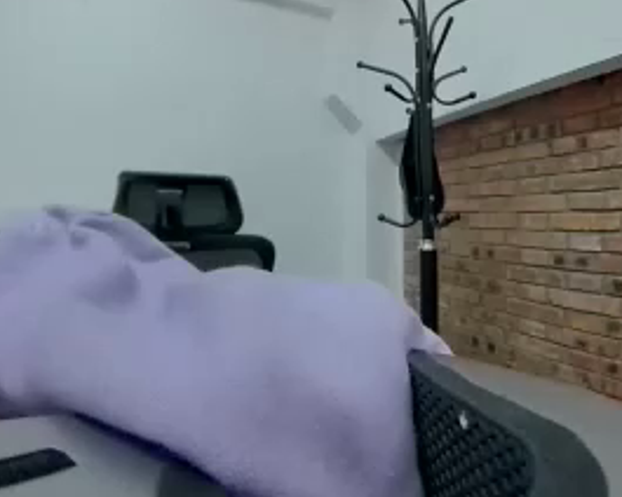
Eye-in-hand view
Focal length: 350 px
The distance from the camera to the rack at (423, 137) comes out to 0.8 metres.
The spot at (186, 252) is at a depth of 0.9 metres.
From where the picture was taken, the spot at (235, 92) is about 1.5 metres away.
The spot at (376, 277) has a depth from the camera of 1.7 metres.
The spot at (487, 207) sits 1.2 metres from the camera.
